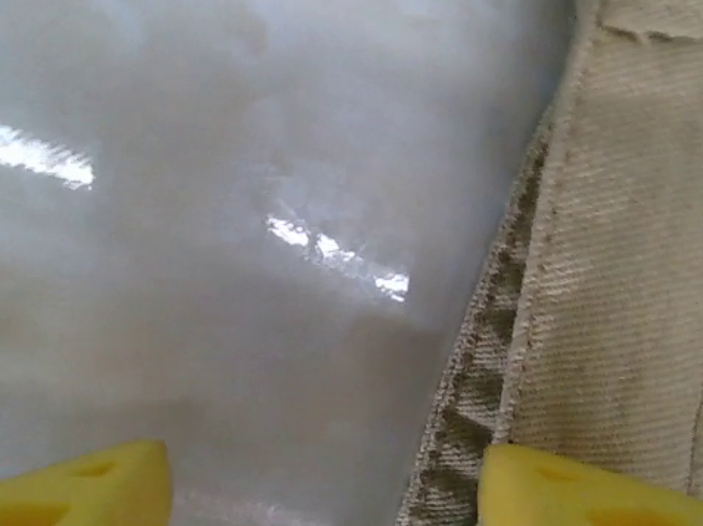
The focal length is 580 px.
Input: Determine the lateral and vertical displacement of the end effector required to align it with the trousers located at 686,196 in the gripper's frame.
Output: Right 6.8 cm, up 3.5 cm
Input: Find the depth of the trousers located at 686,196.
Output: Around 10.9 cm
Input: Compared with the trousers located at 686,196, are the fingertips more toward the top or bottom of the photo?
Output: Bottom
